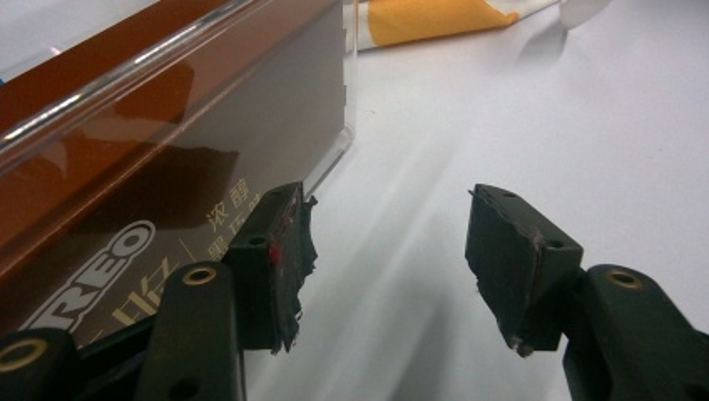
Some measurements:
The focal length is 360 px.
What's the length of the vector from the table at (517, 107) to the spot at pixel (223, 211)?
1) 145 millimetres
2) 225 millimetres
1

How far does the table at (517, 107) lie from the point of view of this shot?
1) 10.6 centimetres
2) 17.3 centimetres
2

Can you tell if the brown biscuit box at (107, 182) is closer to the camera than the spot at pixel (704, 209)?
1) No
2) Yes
2

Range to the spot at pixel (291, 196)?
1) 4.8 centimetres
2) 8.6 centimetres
2

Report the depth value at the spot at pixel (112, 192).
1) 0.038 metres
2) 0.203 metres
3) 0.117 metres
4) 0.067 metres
4

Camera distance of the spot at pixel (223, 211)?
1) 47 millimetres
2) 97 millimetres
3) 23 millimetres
2

